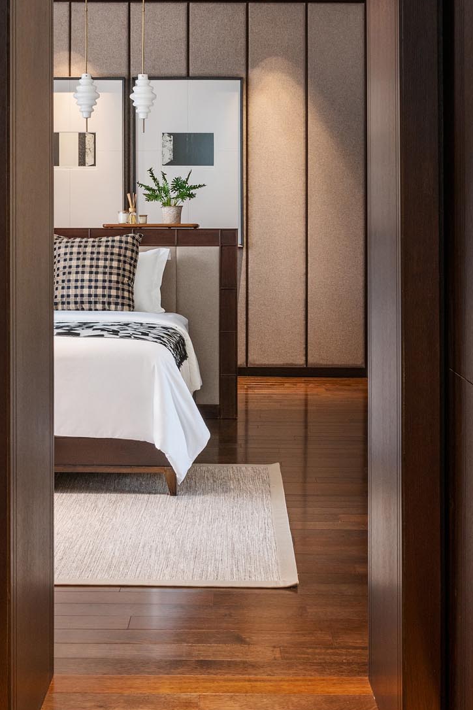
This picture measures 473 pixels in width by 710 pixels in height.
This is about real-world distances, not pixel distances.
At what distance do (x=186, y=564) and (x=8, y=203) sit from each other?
5.86ft

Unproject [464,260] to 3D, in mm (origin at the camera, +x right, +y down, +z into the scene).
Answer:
(450, -187, 2162)

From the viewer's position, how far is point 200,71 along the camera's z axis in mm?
7700

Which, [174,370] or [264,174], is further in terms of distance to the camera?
[264,174]

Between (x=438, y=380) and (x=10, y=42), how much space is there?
1140 millimetres

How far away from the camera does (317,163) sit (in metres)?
7.76

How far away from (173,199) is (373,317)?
494cm

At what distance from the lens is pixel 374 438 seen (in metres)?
2.75

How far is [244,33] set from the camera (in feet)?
25.2

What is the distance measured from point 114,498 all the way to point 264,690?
6.48ft

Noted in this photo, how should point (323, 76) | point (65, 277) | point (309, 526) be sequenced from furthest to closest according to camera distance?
1. point (323, 76)
2. point (65, 277)
3. point (309, 526)

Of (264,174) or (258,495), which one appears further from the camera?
(264,174)

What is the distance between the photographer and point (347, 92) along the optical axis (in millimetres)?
7696

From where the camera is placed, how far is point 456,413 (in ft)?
7.48

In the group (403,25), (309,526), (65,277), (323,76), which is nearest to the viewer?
(403,25)

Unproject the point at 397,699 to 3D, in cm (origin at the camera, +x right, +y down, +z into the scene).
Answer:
(33, 70, 240)

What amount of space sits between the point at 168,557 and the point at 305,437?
2103mm

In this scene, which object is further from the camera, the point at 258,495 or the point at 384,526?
the point at 258,495

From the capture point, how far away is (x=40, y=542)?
8.81 feet

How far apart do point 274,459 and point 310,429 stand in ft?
2.45

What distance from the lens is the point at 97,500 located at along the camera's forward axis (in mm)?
4632

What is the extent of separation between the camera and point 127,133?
25.6 ft

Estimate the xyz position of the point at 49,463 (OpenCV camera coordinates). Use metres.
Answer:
(-0.45, 0.26, 2.77)
